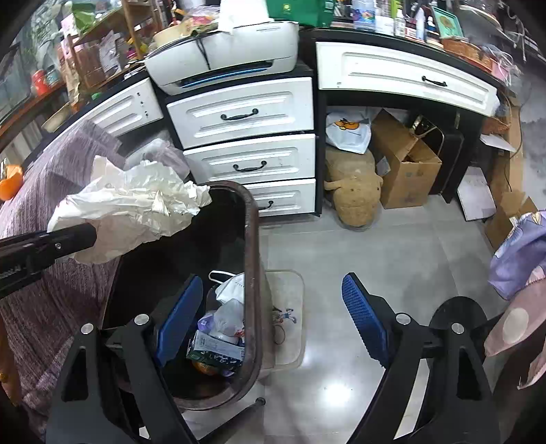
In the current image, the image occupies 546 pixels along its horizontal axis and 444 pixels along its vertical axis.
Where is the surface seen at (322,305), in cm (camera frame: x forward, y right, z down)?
(68.0, 17.2, 28.8)

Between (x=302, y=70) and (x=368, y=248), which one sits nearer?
(x=302, y=70)

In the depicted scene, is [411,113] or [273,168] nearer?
[273,168]

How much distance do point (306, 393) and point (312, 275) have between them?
43.0 cm

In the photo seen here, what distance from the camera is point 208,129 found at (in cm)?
59.6

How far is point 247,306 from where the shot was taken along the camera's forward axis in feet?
0.621

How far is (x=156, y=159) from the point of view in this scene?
2.037 feet

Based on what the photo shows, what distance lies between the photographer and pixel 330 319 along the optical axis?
2.110 ft

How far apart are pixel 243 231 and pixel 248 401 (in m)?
0.569

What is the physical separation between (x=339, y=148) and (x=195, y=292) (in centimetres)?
82.3

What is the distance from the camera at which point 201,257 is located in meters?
0.441

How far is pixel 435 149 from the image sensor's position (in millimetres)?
722

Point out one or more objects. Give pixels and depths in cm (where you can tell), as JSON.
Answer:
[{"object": "tan plush toy", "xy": [351, 195], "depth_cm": 74.7}, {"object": "bin", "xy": [253, 240], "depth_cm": 23.8}, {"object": "green-and-white carton", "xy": [213, 350]}, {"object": "printer", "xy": [224, 57], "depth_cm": 39.3}, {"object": "cardboard box", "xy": [406, 170], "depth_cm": 72.2}, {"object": "small mat", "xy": [290, 309], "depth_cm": 48.0}]

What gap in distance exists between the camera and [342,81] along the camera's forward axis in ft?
1.569

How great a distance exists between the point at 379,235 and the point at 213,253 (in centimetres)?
69.4

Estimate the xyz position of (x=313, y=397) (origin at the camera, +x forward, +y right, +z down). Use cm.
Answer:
(48.0, 12.5, 54.6)

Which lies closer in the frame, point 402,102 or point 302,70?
point 302,70

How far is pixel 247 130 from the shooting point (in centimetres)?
60.5
